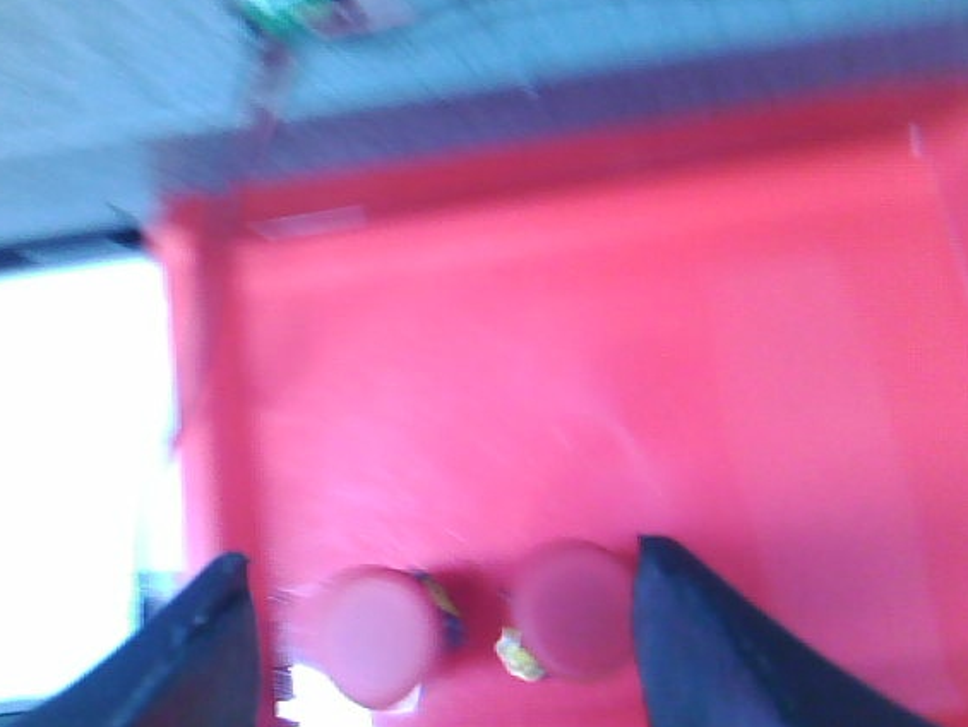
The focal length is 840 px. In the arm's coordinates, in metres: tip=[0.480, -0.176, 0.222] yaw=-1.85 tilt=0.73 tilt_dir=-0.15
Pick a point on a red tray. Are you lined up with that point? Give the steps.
Red tray: at (603, 338)
Spot straight below the gripper: (511, 660)
Offset right in the image ≈ 0.044 m
Offset up in the image ≈ 0.119 m
Image right, in the arm's axes = (cos(yaw), sin(yaw)) = (cos(-1.85), sin(-1.85)) = (-0.276, -0.961)
Image up, in the arm's axes = (-sin(yaw), cos(yaw)) = (0.961, -0.276)
Move = offset right × image right + offset up × image up = 0.044 × (-0.276, -0.961) + 0.119 × (0.961, -0.276) = (0.102, -0.075) m
Target = tip + move = (0.480, -0.176) + (0.102, -0.075) = (0.582, -0.251) m
Length of the move = √(0.102² + (-0.075)²) = 0.127 m
Lined up (within 0.02 m)? 0.127 ≥ 0.02, so no
